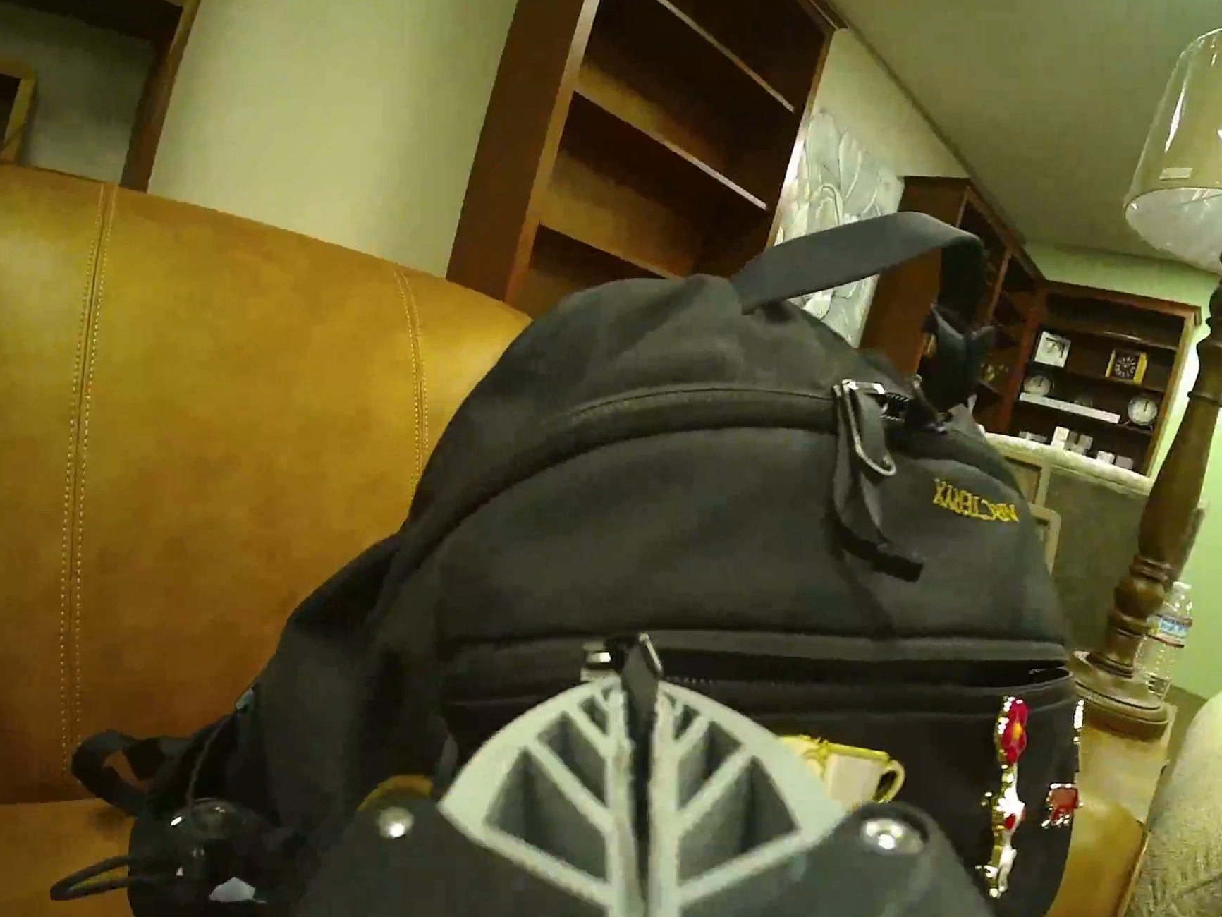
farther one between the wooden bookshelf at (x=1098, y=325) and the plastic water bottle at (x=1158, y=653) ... the wooden bookshelf
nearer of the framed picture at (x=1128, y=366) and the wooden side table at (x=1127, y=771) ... the wooden side table
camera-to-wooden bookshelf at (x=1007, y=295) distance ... 3.830 m
